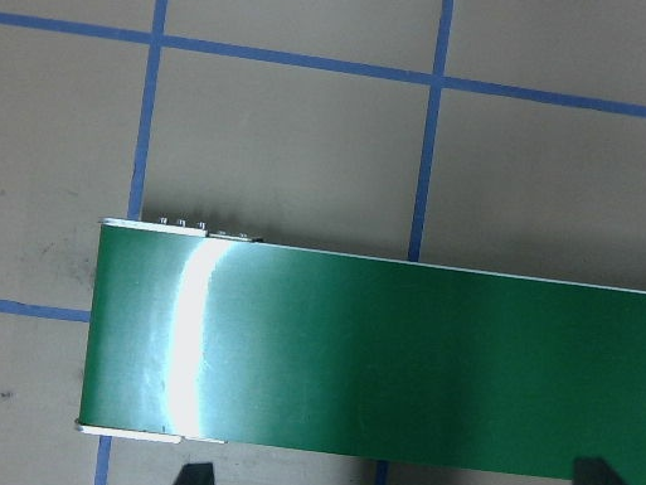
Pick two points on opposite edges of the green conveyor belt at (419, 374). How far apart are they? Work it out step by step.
Physical size ≈ 14.7 cm
Edges: (410, 461), (432, 267)
Size in pixels = sqrt((432 - 410)^2 + (461 - 267)^2) = 195 px
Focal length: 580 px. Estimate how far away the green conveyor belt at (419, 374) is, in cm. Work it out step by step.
Depth = focal length * physical size / size in pixels = 580 * 14.7 / 195 = 43.7 cm
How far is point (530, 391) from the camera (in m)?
0.441
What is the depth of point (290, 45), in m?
0.500
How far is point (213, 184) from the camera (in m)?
0.502
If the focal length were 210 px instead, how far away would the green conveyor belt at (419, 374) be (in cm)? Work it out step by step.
Depth = focal length * physical size / size in pixels = 210 * 14.7 / 195 = 15.8 cm
